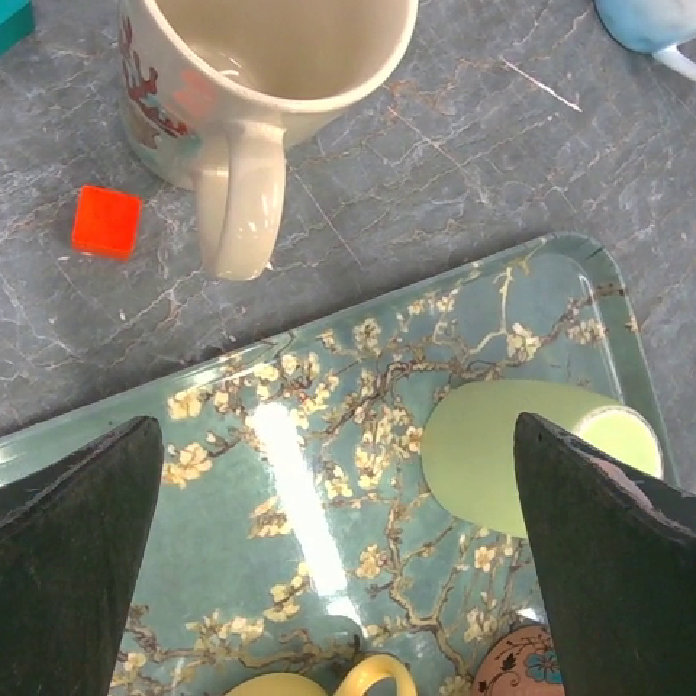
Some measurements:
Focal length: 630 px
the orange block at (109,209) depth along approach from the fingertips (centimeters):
13.7
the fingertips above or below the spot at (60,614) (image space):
above
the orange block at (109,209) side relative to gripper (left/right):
left
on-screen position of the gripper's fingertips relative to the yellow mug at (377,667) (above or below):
above
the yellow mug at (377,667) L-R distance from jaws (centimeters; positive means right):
1.9
